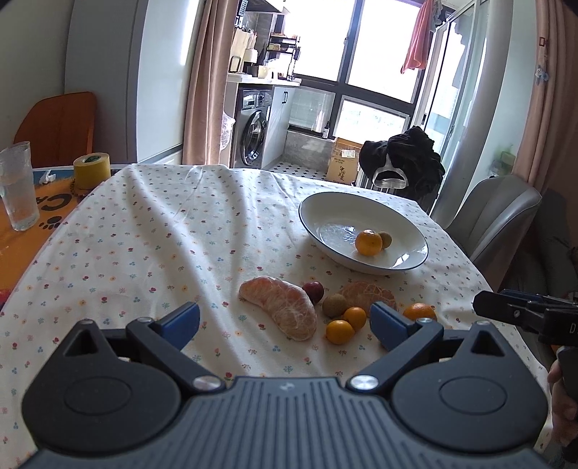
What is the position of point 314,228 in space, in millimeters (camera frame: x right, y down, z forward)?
(42, -18, 398)

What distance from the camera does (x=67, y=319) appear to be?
197 millimetres

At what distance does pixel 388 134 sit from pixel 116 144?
261.9 cm

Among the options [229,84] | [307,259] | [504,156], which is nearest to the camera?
[307,259]

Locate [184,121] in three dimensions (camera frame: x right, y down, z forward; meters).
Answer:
(-0.479, -0.563, 1.111)

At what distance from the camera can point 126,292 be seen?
0.25 m

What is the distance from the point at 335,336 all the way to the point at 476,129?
1351mm

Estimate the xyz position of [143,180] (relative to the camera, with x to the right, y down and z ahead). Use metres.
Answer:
(-0.276, -0.116, 0.459)

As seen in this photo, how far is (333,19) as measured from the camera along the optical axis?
2.08m

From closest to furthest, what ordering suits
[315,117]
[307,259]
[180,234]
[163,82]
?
1. [180,234]
2. [307,259]
3. [163,82]
4. [315,117]

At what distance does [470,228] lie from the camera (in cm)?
109.9

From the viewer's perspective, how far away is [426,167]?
3.785 feet

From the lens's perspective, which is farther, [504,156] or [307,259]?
[504,156]

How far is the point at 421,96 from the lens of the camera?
215.0 cm

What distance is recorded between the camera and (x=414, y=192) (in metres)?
1.20

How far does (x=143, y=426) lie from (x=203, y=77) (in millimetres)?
1325

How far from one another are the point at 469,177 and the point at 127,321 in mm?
1480

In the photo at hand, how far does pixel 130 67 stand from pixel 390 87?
2.50 meters

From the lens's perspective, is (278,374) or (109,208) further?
(109,208)

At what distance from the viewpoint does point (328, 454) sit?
3.8 centimetres

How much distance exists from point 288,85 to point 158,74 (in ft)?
5.45

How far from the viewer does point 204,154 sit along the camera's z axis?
1253 mm
